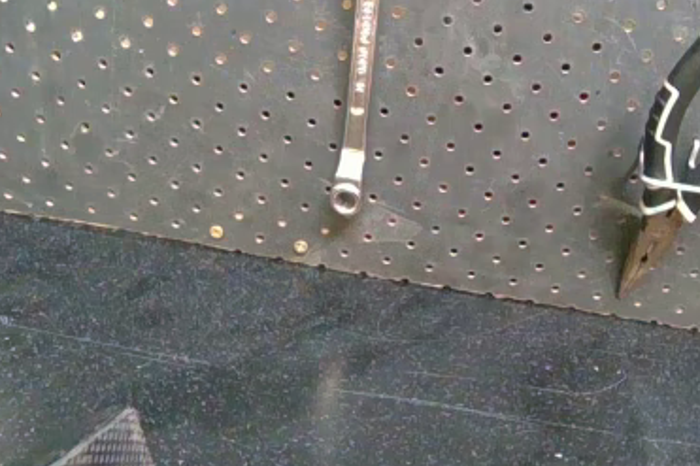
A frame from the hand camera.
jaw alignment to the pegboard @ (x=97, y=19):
19 cm to the left and 2 cm up.
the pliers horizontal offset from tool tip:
11 cm to the right.
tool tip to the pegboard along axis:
25 cm.
